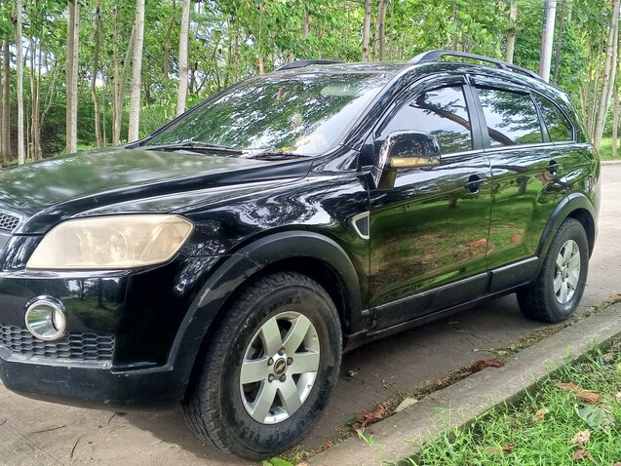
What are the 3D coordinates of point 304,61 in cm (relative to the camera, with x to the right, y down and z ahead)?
(-4, -115, 434)

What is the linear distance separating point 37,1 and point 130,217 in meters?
13.4

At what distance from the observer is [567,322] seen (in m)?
4.60

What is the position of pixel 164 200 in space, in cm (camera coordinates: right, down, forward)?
(-54, -12, 239)

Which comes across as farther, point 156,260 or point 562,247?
point 562,247

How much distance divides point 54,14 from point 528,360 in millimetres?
16720

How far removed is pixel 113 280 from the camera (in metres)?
2.20

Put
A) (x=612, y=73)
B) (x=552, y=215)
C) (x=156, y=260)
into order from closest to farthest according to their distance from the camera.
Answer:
(x=156, y=260) < (x=552, y=215) < (x=612, y=73)

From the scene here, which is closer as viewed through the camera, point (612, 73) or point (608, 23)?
point (608, 23)

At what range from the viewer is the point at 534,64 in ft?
71.6

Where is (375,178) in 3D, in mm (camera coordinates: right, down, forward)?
(300, -249, 2977)

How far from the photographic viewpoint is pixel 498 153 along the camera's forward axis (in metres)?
3.80

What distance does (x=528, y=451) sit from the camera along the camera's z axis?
2549 mm

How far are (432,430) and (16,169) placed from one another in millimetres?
2221

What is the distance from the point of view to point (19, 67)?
11013 millimetres

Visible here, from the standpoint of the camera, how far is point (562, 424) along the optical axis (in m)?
2.79

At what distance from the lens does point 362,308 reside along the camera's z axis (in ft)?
9.87

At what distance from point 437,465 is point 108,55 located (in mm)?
23419

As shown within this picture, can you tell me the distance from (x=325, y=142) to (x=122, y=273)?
4.11 feet

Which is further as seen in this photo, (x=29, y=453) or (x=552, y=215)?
(x=552, y=215)

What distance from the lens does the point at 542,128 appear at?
14.4 ft

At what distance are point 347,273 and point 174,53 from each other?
2369 cm

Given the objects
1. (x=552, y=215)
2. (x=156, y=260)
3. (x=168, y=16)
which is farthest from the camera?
(x=168, y=16)
